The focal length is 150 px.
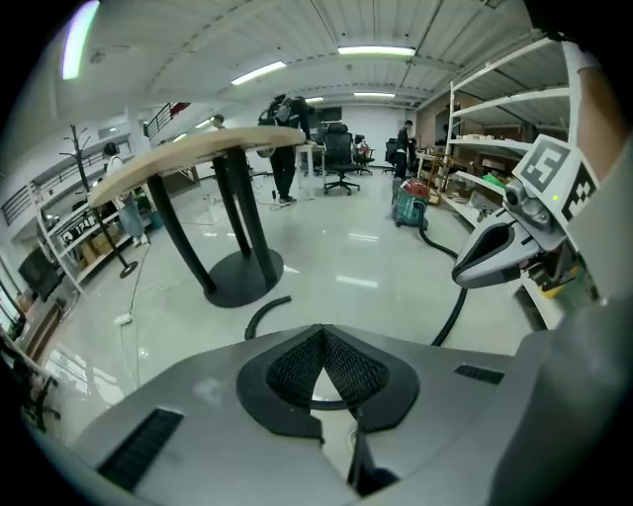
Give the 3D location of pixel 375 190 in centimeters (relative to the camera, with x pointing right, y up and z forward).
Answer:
(102.2, 115.8, 257.7)

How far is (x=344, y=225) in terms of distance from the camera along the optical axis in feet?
4.709

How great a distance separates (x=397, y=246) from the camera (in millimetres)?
1126

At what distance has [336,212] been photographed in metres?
1.706

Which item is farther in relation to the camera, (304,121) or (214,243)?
(304,121)

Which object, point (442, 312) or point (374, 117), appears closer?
point (442, 312)

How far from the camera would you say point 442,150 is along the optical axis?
243.4cm

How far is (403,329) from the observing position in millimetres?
597

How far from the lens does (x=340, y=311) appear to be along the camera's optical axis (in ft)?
2.303

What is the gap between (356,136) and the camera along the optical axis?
375.6 cm

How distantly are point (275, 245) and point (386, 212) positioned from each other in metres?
1.329

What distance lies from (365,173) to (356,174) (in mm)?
450

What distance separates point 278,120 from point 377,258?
5.561 feet

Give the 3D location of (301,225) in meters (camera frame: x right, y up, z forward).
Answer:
(-0.191, 0.265, 1.471)

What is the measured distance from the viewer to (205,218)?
1.891 m

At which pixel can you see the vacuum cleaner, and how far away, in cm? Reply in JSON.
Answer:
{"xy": [410, 205], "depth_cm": 124.8}

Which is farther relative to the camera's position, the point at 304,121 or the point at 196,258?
the point at 304,121

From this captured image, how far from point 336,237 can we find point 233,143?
1.057 metres

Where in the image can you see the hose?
[457, 312]
